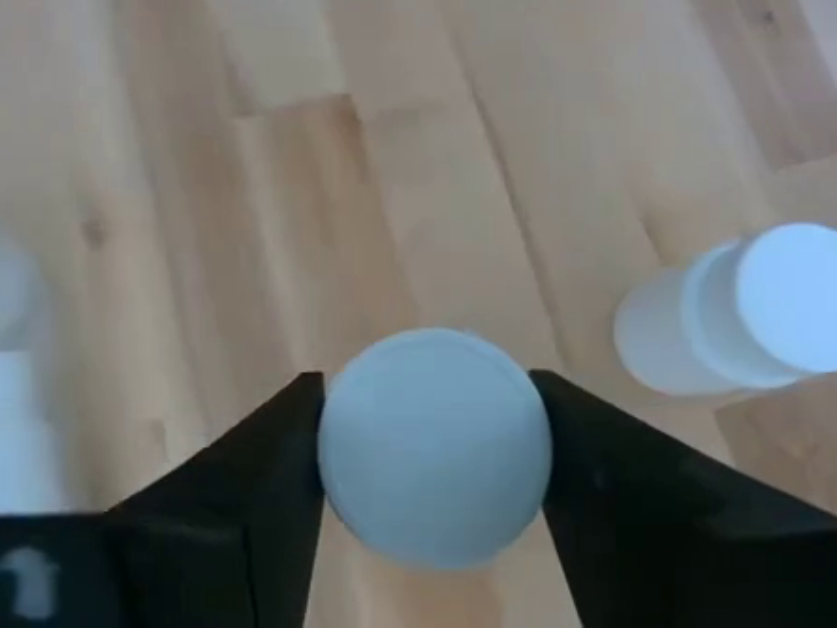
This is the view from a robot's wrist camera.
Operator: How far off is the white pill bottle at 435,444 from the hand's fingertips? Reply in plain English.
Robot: Looks like 1.9 centimeters.
